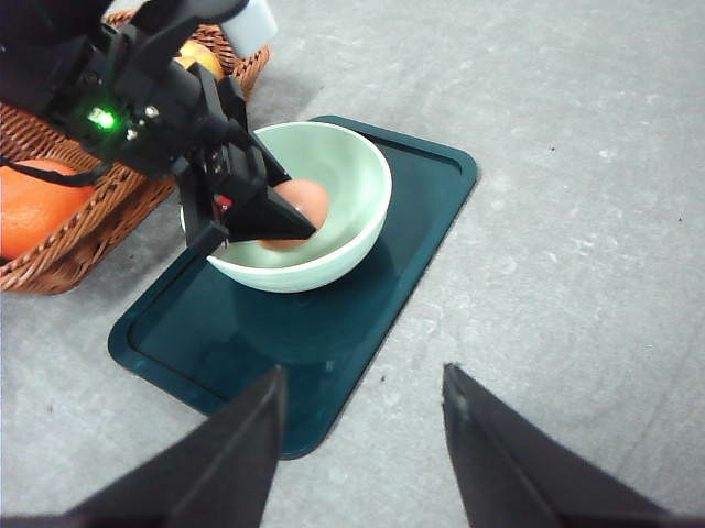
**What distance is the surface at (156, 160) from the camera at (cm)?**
The surface at (156, 160) sits 25.7 cm from the camera.

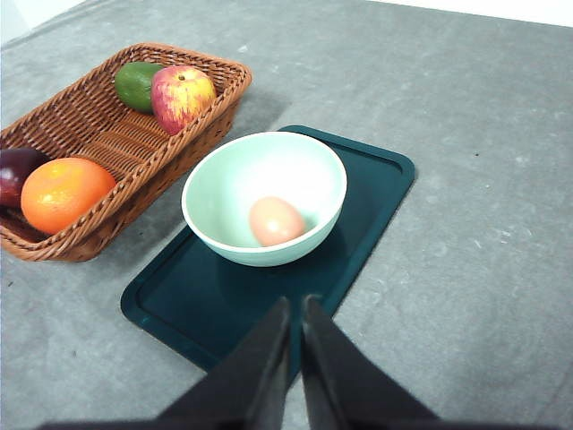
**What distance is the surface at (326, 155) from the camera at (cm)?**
The surface at (326, 155) sits 34.8 cm from the camera.

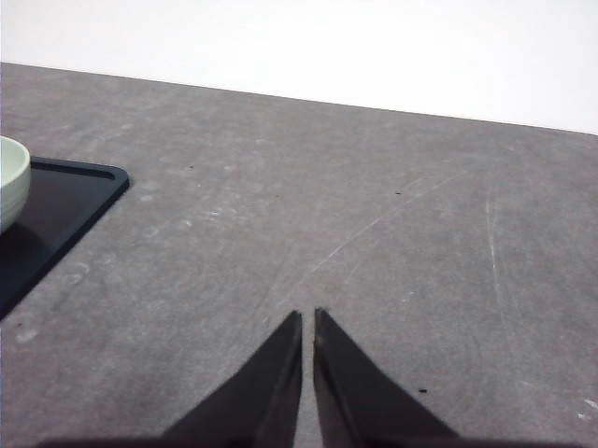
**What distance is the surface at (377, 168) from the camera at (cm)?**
The surface at (377, 168) sits 50.8 cm from the camera.

